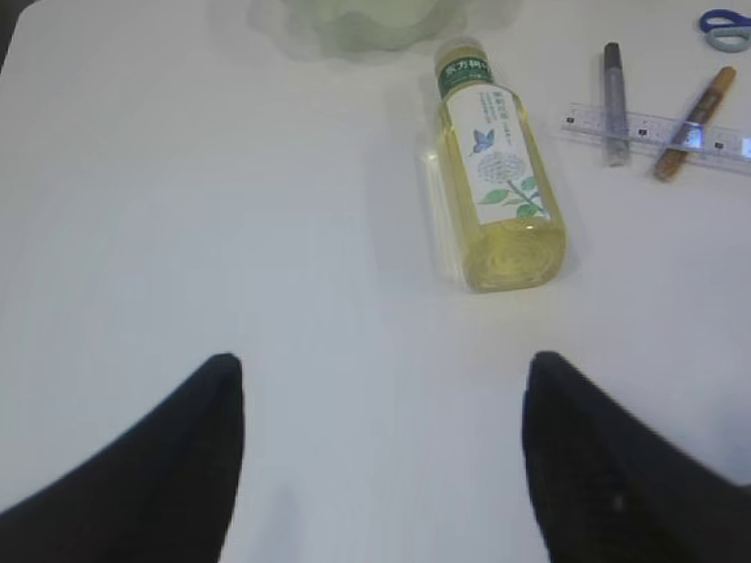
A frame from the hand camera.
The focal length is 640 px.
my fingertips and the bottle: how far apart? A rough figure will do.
Looks like 280 mm.
